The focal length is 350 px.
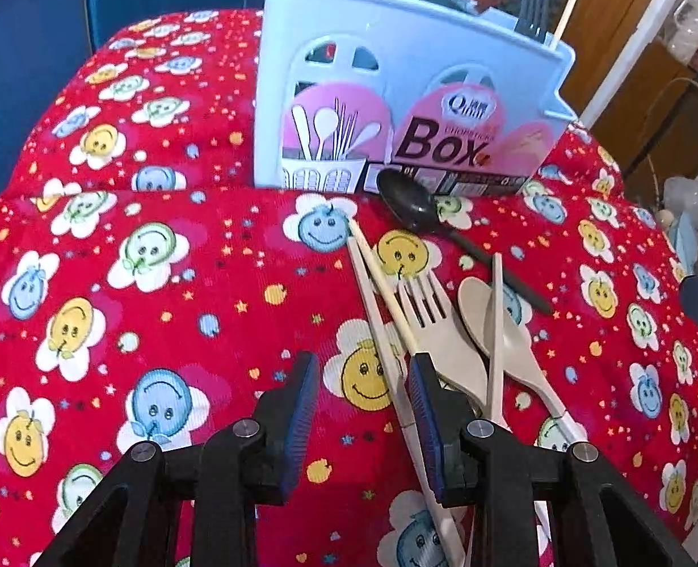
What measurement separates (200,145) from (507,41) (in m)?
0.187

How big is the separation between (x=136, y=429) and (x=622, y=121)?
149.3 cm

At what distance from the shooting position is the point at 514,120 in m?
0.160

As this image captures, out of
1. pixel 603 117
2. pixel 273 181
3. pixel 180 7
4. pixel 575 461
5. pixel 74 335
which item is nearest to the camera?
pixel 575 461

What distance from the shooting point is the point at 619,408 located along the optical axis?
0.142m

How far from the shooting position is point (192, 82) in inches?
8.69

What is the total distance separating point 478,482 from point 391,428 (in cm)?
6.5

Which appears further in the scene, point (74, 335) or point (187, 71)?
point (187, 71)

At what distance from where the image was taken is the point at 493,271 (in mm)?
165

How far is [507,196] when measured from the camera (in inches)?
8.50

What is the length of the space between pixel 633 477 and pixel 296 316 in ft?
0.657

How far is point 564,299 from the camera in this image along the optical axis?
0.175m

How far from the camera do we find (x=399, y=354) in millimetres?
144

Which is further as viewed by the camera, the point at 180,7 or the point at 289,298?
the point at 180,7

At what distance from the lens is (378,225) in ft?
0.578

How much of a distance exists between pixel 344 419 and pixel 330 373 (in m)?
0.019

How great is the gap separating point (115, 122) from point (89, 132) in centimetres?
2.0

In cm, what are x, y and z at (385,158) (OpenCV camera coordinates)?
(1.8, -6.4, 17.1)

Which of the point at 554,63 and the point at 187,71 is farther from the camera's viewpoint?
the point at 187,71

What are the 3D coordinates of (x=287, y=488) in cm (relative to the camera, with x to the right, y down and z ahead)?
(-1.4, 4.7, 6.9)

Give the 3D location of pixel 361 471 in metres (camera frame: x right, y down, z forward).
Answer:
(0.004, 0.070, 0.117)

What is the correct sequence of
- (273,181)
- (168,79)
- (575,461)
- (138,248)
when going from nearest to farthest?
(575,461) → (138,248) → (273,181) → (168,79)

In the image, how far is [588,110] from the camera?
3.705ft
